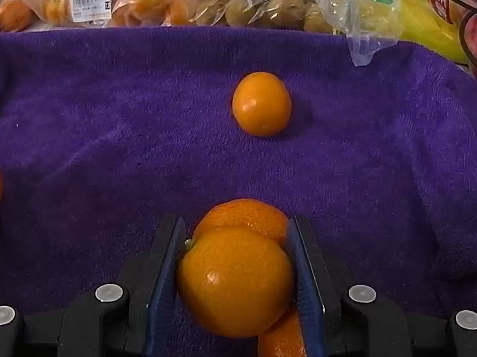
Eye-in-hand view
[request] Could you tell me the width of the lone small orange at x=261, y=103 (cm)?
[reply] Just about 3.2cm.
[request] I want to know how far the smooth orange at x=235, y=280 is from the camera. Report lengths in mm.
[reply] 90mm, roughly.
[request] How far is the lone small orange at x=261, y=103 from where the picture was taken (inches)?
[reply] Looks like 7.3in.
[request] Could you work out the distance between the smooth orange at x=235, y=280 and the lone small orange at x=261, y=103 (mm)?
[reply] Estimated: 110mm.
